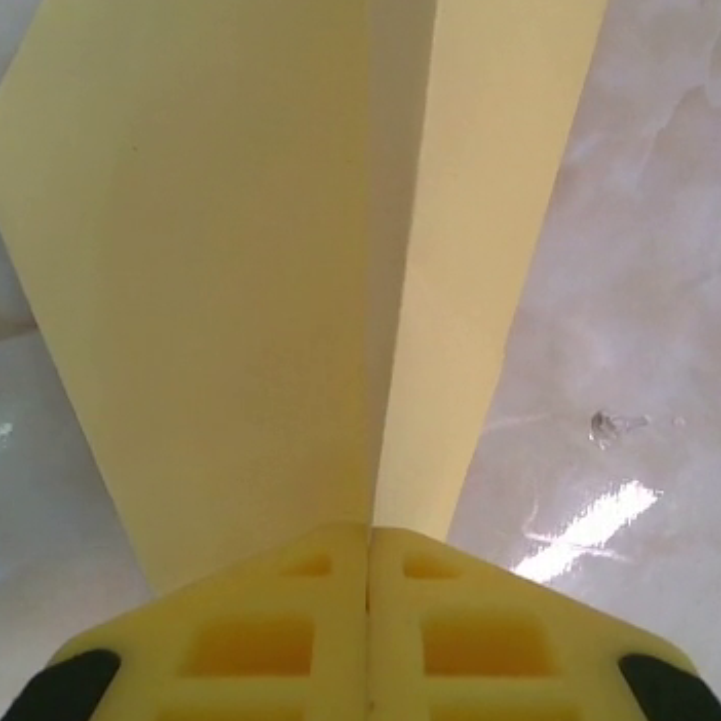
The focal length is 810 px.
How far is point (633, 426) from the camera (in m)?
0.161
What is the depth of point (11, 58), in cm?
13.1
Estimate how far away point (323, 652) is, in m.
0.065
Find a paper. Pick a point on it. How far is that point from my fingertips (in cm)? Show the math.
Where the fingertips would meet: pixel (369, 569), depth ≈ 9.4 cm
Paper: pixel (268, 144), depth ≈ 13.6 cm
Ahead = object depth - fingertip depth = 13.6 - 9.4 = 4.2 cm
Right of the fingertips ≈ -1.7 cm
Down from the fingertips ≈ -5.6 cm
Distance = √(ahead² + right² + down²) = √(4.2² + (-1.7)² + (-5.6)²) = 7.2 cm
